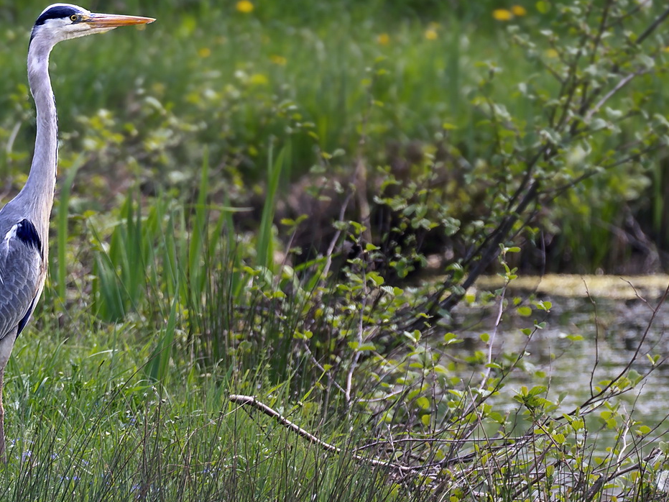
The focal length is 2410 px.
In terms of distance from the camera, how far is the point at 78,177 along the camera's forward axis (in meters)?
14.0

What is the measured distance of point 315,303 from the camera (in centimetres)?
971

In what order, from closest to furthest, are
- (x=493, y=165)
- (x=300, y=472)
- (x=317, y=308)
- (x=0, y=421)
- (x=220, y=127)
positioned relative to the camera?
(x=300, y=472) → (x=0, y=421) → (x=317, y=308) → (x=493, y=165) → (x=220, y=127)

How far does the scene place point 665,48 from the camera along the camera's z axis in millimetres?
9434

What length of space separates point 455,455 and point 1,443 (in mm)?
1779

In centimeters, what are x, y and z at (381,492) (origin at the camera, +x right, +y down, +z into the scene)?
(12, 60, 604)

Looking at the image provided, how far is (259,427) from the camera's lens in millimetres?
7028

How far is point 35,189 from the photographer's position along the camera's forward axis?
7.47 m

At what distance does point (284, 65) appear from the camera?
19.0 meters

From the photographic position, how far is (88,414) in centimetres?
775

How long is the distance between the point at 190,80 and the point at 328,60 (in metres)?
1.12

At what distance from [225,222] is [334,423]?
7.21 feet

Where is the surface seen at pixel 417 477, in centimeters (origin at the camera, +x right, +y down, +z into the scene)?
(23, 62, 663)

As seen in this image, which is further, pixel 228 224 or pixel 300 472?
pixel 228 224

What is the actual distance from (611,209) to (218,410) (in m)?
9.17

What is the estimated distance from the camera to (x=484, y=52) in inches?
808

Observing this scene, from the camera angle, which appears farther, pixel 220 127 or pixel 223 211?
pixel 220 127

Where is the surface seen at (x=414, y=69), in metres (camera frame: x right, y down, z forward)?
(0.61, -1.38, 18.33)

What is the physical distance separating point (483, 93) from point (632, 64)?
2.40 ft

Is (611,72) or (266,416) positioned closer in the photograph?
(266,416)

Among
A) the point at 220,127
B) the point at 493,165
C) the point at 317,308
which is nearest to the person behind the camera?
the point at 317,308

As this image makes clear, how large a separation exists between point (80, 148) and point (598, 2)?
695 centimetres

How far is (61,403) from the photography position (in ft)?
26.4
